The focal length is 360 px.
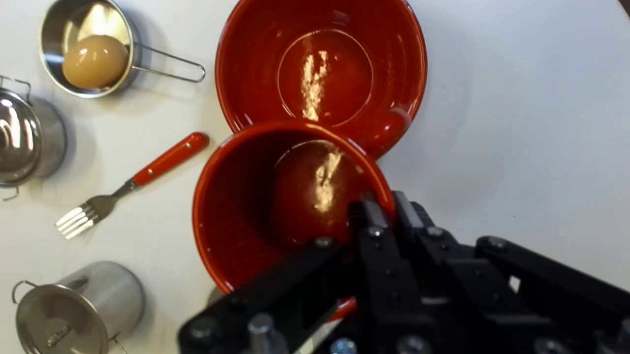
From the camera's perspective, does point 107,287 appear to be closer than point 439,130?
No

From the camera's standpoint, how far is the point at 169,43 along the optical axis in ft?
1.134

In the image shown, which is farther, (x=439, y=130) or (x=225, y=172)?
(x=439, y=130)

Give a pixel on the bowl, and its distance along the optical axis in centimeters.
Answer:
[325, 69], 31.9 centimeters

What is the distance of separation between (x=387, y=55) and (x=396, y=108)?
0.048 m

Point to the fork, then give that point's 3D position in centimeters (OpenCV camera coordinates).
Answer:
(143, 176), at (-17.4, -0.2, 36.4)

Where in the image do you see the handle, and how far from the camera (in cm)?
(172, 157), 35.4 cm

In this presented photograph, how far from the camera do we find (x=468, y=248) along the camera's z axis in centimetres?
12.7

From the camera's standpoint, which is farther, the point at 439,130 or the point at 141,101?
the point at 141,101

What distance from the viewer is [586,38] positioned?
0.289 meters

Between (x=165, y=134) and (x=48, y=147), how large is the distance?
0.117 meters

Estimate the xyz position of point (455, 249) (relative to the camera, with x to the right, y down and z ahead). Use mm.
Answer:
(47, 24, 121)

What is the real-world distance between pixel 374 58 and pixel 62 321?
38.0cm

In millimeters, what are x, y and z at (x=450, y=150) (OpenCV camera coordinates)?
(120, -25, 323)

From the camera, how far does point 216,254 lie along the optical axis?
18.1 cm

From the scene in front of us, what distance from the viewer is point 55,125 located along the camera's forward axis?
0.371m

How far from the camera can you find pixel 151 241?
38.9cm

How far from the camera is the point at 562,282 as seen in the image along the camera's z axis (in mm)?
103

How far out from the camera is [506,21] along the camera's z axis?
296 millimetres

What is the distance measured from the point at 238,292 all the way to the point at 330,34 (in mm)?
266
